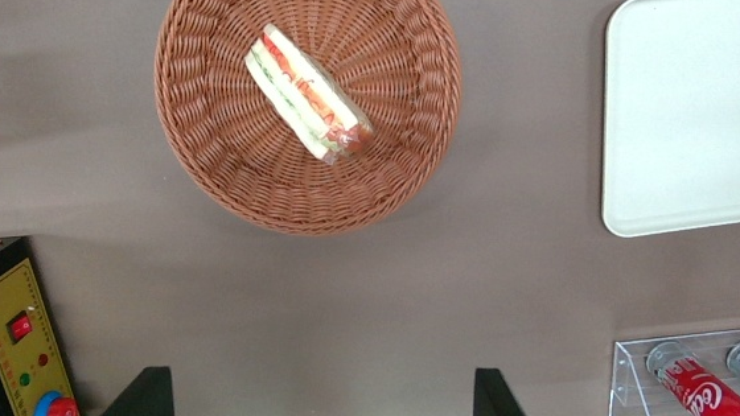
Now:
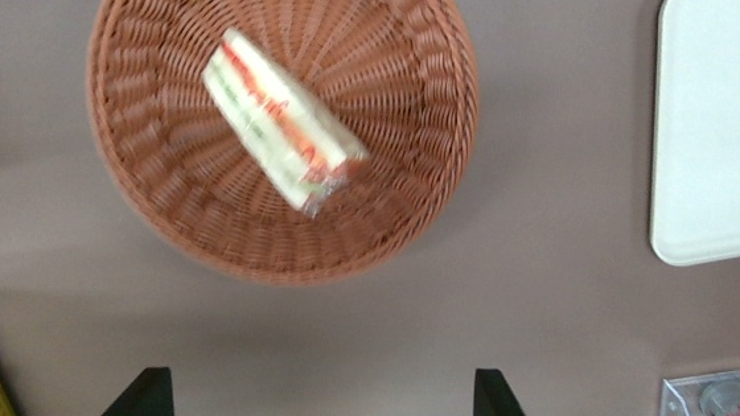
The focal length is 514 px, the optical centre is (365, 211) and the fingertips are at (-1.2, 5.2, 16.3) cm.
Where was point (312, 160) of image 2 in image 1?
[332, 122]
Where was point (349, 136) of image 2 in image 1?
[359, 111]
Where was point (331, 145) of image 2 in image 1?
[346, 113]
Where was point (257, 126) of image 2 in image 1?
[289, 97]
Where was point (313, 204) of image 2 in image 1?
[331, 157]
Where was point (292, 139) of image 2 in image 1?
[316, 107]
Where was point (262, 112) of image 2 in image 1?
[293, 87]
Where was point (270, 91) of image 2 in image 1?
[299, 72]
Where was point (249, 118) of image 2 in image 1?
[282, 92]
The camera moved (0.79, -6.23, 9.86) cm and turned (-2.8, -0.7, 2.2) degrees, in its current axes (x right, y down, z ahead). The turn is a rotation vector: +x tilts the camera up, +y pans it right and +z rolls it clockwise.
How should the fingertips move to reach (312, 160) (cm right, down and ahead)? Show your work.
Match in image 1: (332, 122)
Lens distortion: small
With the camera's turn undone = (332, 122) rotated by (2.8, 0.7, -2.2) degrees = (334, 97)
Disparity in y = 97 - 160 = -63 px
Pixels from centre = 97 - 211 = -114 px
Depth = (focal length * move down - pixels from centre * move ahead) / disparity = (514 * (-6.23) - (-114) * 9.86) / (-63) = (-3202.22 - (-1124.04)) / (-63) = -2078.18 / (-63) = 33.0 cm
Right of the camera = (x - centre x) * depth / focal length = (312 - 365) * 33.0 / 514 = -3.4 cm
Down from the camera = (y - centre y) * depth / focal length = (160 - 211) * 33.0 / 514 = -3.3 cm
From the fingertips = (right, down, depth) - fingertips = (-3.4, -3.3, 33.0) - (-1.2, 5.2, 16.3) = (-2.2, -8.5, 16.7) cm
Between the fingers? no
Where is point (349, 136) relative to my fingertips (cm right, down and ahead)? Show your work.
Match in image 1: (359, 111)
Lens distortion: small
With the camera's turn undone = (359, 111) rotated by (2.8, 0.7, -2.2) degrees = (361, 85)
Disparity in y = 85 - 136 = -51 px
Pixels from centre = 85 - 211 = -126 px
Depth = (focal length * move down - pixels from centre * move ahead) / disparity = (514 * (-6.23) - (-126) * 9.86) / (-51) = (-3202.22 - (-1242.36)) / (-51) = -1959.86 / (-51) = 38.4 cm
Right of the camera = (x - centre x) * depth / focal length = (349 - 365) * 38.4 / 514 = -1.2 cm
Down from the camera = (y - centre y) * depth / focal length = (136 - 211) * 38.4 / 514 = -5.6 cm
From the fingertips = (right, down, depth) - fingertips = (-1.2, -5.6, 38.4) - (-1.2, 5.2, 16.3) = (0.0, -10.8, 22.1) cm
Between the fingers? no
